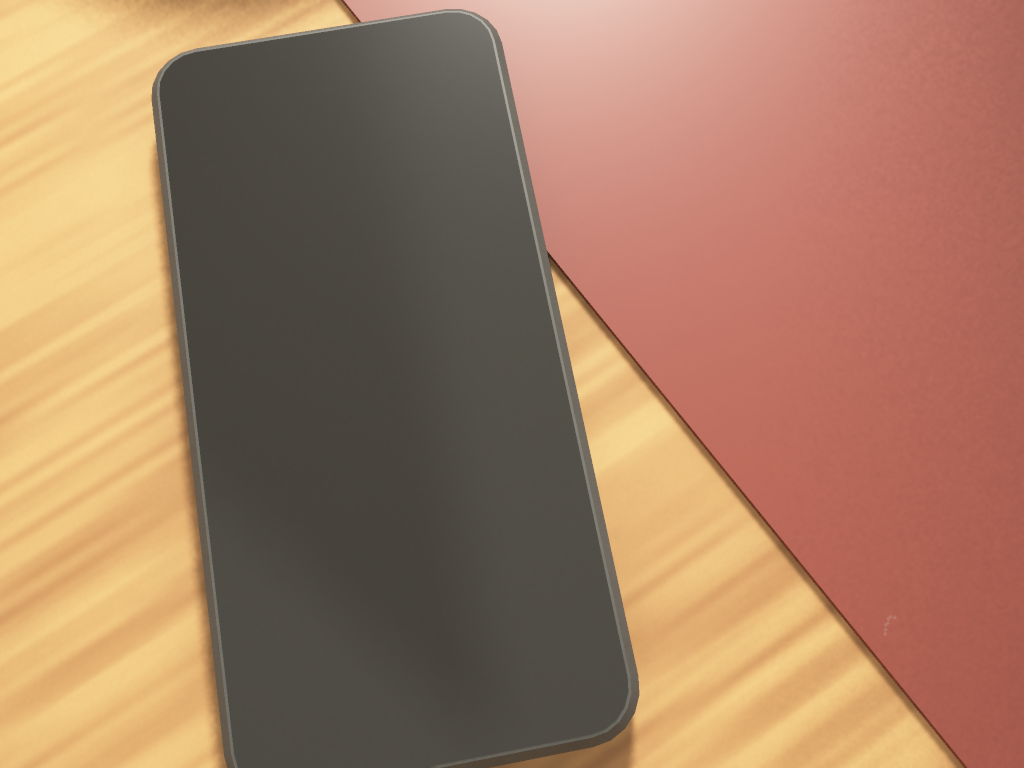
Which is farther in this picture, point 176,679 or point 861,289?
point 861,289

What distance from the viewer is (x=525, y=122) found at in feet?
0.771

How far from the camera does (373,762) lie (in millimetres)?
190

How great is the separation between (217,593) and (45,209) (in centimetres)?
8.7

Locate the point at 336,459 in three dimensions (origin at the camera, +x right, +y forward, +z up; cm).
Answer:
(-3.1, 20.5, -1.3)

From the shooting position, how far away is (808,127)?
0.235 metres

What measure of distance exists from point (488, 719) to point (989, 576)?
0.092 metres

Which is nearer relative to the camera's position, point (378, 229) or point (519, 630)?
point (519, 630)

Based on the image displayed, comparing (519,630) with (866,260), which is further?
(866,260)

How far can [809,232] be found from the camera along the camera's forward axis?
0.228m

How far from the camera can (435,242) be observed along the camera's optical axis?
0.715 feet

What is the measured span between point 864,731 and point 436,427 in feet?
0.297

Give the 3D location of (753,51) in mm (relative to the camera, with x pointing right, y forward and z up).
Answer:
(49, 240, 68)

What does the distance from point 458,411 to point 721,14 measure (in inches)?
4.05

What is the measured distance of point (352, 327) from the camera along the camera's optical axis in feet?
0.698

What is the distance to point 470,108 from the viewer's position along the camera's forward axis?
0.743 ft

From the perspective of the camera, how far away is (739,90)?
9.35 inches

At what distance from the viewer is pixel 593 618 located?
7.78 inches

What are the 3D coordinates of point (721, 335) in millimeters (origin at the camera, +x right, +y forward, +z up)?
(40, 222, 9)

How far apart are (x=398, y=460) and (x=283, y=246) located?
0.046 metres
